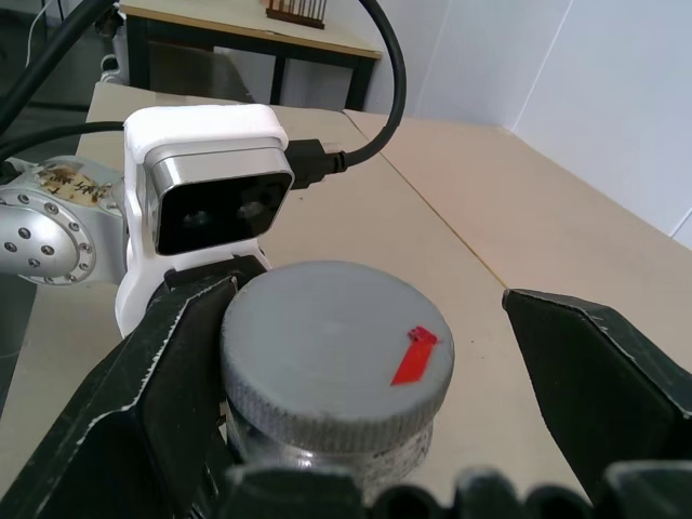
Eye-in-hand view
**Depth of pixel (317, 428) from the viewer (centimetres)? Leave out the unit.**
6.5

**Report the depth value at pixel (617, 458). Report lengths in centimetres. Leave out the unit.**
6.5

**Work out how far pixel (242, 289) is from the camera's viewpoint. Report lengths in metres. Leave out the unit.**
0.089

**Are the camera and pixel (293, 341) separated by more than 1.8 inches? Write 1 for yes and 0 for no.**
1

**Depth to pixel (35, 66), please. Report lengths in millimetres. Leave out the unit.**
136

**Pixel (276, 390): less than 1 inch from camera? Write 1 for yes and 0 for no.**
0

